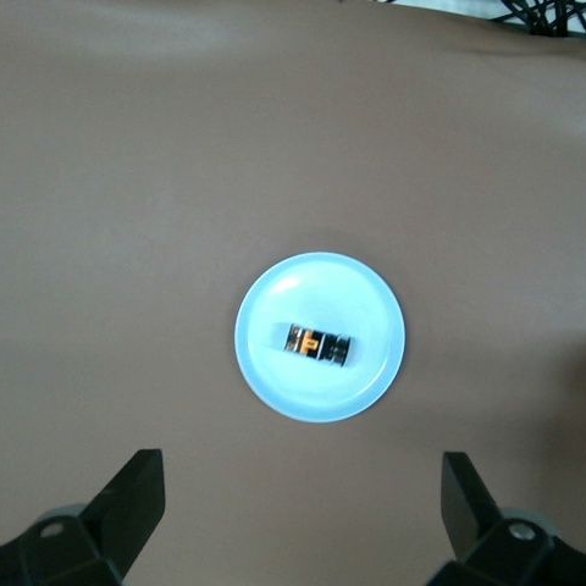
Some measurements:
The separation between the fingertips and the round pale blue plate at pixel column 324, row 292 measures 37.4 cm.
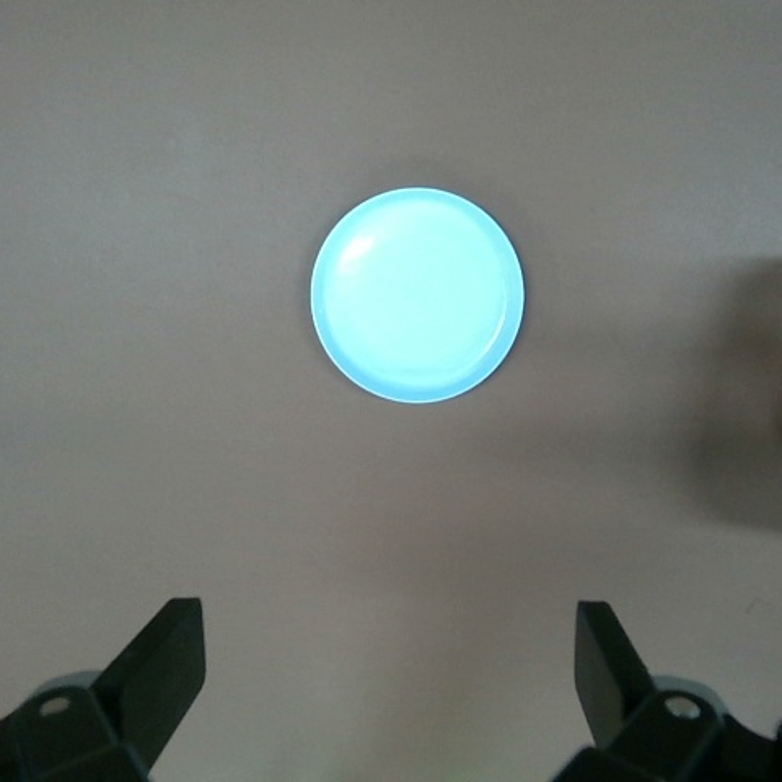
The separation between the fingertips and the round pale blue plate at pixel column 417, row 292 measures 42.8 cm.
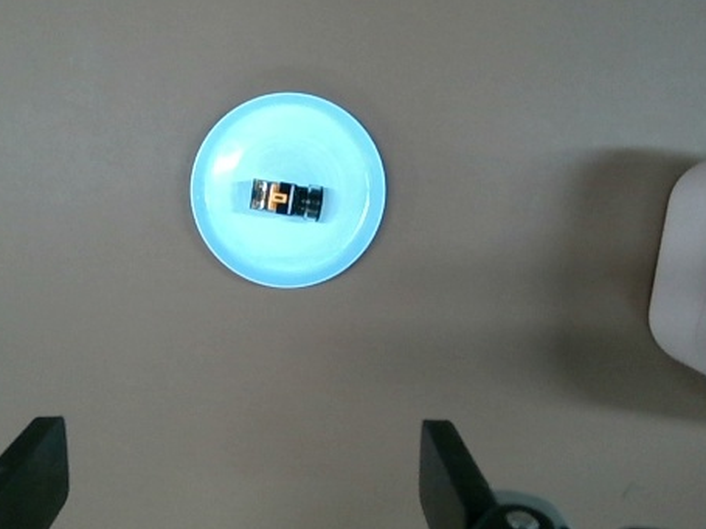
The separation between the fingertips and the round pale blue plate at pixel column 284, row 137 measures 44.6 cm.
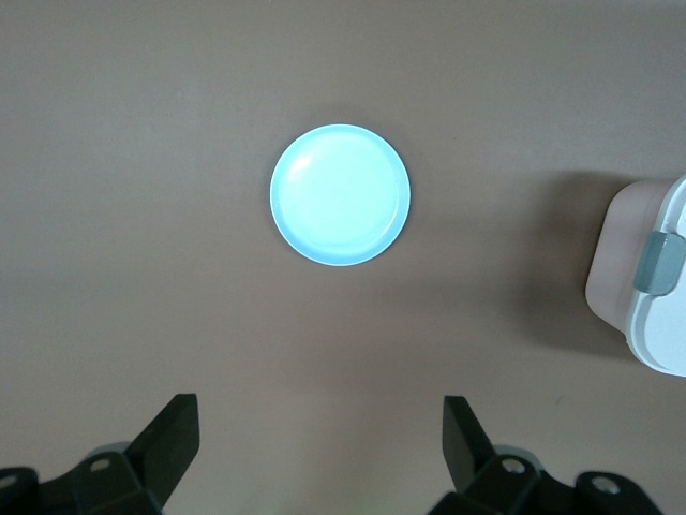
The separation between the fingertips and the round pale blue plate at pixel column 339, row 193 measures 42.8 cm.
